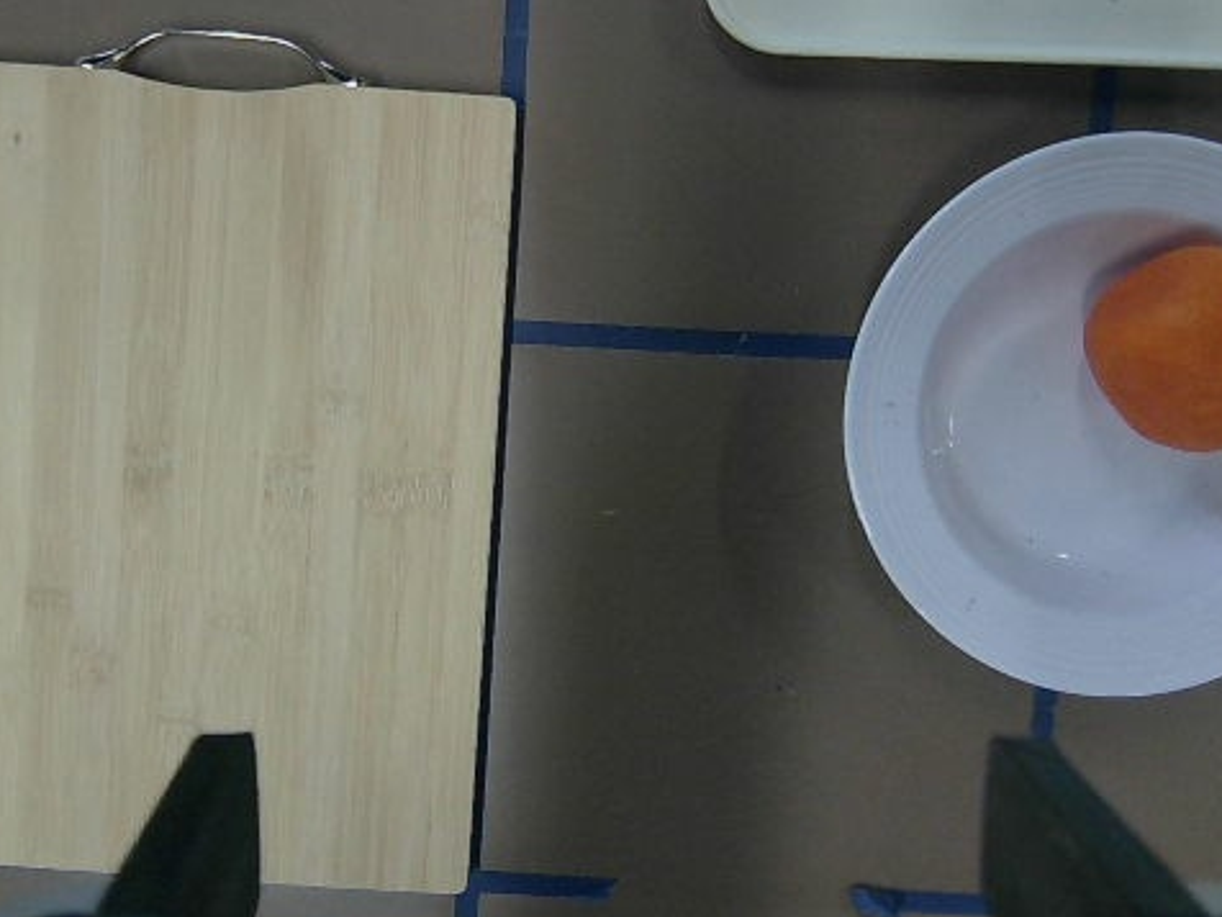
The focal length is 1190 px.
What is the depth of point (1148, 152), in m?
0.46
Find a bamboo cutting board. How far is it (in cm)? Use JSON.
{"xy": [206, 317], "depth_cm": 48.8}
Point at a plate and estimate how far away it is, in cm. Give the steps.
Position in the image: (1094, 561)
Opposite edges: (1088, 137), (1088, 692)
Apparent span = 692 - 137 = 555 px
Actual span ≈ 22.0 cm
Distance = focal length * actual span / apparent span = 1190 * 22.0 / 555 = 47.2 cm
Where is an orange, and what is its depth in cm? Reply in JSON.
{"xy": [1197, 337], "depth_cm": 43.6}
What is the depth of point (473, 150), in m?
0.48
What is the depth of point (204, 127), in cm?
48.3
